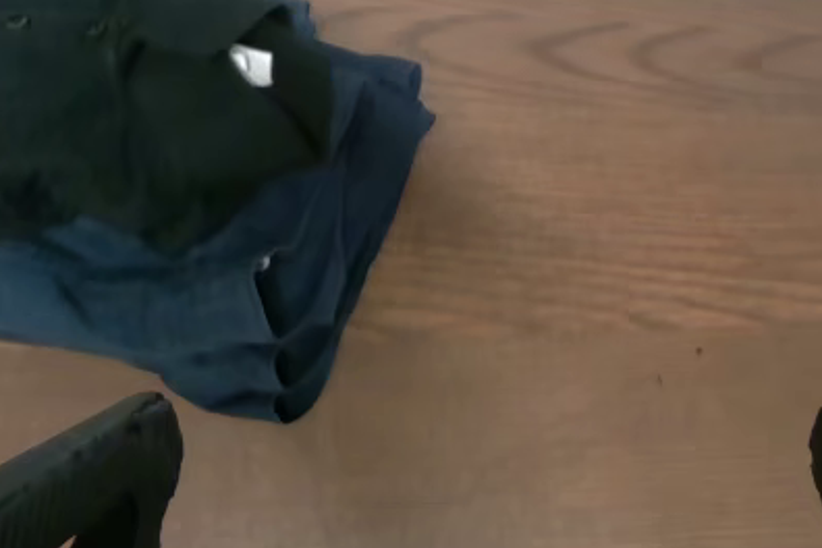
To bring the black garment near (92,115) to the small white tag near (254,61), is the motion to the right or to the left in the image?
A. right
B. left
A

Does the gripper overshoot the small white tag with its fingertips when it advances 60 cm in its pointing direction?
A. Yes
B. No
A

